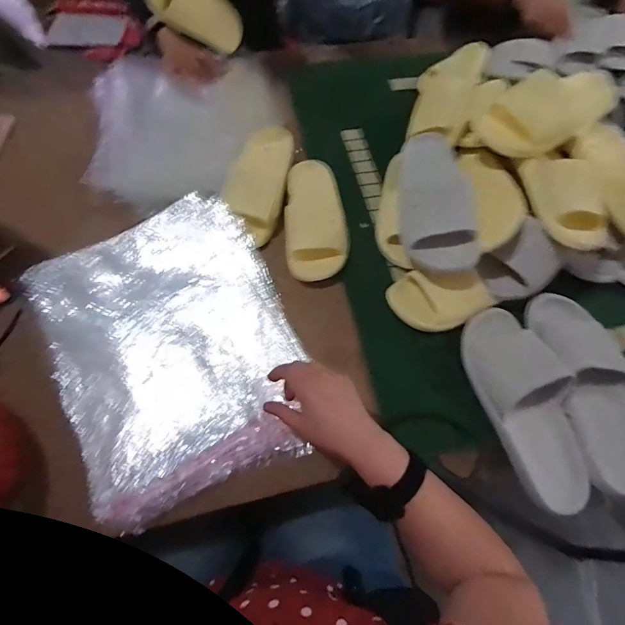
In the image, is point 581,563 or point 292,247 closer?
point 292,247

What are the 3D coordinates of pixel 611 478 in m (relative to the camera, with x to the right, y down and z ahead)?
(0.397, 0.220, 0.490)

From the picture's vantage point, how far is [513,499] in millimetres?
1169

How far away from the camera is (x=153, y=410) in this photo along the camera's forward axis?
0.509m

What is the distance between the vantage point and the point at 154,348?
55.0 centimetres

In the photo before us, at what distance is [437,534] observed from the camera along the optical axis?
14.17 inches

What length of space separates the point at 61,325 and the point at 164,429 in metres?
0.232

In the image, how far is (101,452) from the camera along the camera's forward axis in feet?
1.563

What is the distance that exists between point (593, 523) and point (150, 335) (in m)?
1.445

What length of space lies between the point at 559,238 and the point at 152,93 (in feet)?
2.649

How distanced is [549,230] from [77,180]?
2.676 feet

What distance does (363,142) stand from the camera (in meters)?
0.780

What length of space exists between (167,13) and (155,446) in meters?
0.801

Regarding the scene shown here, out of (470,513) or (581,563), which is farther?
(581,563)

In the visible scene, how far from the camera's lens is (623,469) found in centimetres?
49.5

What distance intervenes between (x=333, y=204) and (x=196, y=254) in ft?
0.957

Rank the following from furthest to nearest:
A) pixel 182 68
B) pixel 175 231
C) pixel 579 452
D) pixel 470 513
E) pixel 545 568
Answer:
pixel 545 568 → pixel 182 68 → pixel 175 231 → pixel 579 452 → pixel 470 513

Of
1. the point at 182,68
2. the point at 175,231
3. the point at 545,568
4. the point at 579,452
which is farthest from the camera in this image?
the point at 545,568

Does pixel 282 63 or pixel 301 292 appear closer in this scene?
pixel 301 292

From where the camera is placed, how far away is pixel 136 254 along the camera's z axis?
61.1 cm

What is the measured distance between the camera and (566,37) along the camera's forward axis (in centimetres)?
92.0

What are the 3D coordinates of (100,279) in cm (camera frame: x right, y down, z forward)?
(-33.7, -5.2, 58.4)

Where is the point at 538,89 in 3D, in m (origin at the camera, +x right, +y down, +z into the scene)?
(0.400, -0.394, 0.651)
